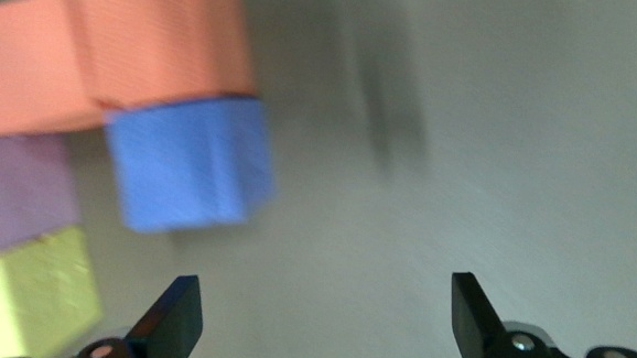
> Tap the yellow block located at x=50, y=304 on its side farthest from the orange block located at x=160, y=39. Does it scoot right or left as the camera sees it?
right
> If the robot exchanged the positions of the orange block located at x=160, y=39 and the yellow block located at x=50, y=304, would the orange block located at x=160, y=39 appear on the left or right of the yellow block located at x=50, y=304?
left
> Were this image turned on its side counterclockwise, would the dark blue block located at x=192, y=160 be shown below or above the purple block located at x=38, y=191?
above
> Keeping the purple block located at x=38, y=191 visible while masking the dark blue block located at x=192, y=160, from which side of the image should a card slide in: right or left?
right
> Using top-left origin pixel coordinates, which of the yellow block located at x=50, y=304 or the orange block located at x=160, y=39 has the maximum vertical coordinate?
the yellow block
